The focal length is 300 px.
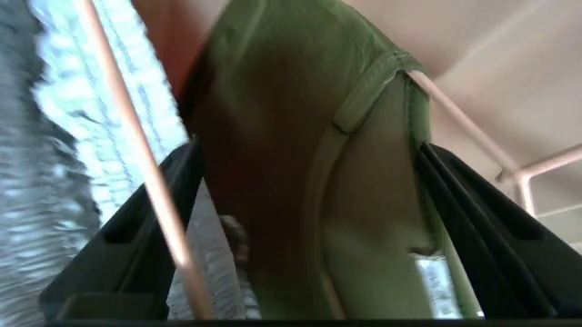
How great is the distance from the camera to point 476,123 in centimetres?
39.6

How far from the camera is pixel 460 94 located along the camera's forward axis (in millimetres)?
353

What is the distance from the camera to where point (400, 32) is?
0.970ft

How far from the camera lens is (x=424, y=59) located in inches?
12.43

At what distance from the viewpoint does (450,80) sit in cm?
33.5
